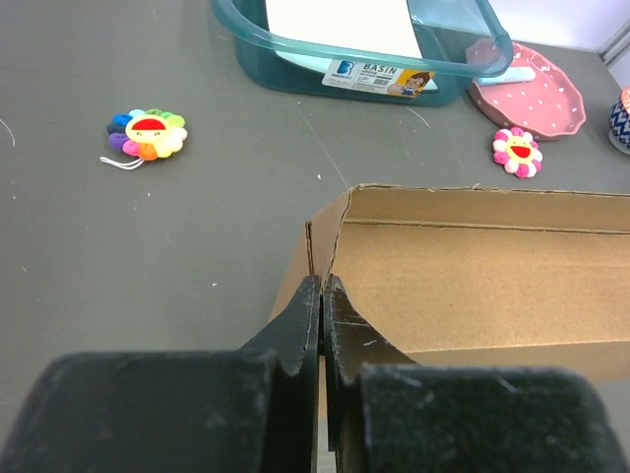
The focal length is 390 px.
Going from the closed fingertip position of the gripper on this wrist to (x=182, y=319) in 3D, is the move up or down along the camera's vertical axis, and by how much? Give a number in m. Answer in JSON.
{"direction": "down", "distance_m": 0.047}

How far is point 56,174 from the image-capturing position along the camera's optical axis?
338 mm

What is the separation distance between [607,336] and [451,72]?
0.342 m

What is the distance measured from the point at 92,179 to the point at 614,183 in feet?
2.128

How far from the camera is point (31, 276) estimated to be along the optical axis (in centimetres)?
29.5

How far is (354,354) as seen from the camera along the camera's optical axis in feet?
0.252

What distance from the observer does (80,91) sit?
1.264ft

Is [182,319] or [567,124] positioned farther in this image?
[567,124]

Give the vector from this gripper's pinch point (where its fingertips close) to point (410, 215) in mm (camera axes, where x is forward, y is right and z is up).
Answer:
(26, 40, 29)

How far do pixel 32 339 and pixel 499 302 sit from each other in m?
0.311

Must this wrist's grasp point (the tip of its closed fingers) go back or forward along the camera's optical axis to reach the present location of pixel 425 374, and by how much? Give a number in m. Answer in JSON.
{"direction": "back", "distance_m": 0.117}

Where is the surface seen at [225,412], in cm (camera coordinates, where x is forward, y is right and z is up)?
(3.1, -0.8, -1.4)

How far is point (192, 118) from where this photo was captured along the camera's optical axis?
1.326 ft

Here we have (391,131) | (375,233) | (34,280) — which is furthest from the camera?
(391,131)

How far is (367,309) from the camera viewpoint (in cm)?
15.8

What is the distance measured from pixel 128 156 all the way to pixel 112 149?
0.017 m

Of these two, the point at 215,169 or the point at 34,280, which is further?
the point at 215,169

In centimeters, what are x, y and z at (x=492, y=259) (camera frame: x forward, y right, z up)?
(18.1, 8.1, -1.1)

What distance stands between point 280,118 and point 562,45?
61.2 cm

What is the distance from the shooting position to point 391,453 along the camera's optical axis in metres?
0.029

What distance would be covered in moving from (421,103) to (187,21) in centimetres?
31.3

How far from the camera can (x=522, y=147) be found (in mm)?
490

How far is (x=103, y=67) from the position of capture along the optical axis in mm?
407

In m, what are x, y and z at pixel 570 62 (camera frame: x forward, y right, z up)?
(0.666, 0.439, 0.306)

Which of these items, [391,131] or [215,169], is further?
[391,131]

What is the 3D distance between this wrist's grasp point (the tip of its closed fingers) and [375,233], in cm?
4.2

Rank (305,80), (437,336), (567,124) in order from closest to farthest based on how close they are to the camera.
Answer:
(437,336), (305,80), (567,124)
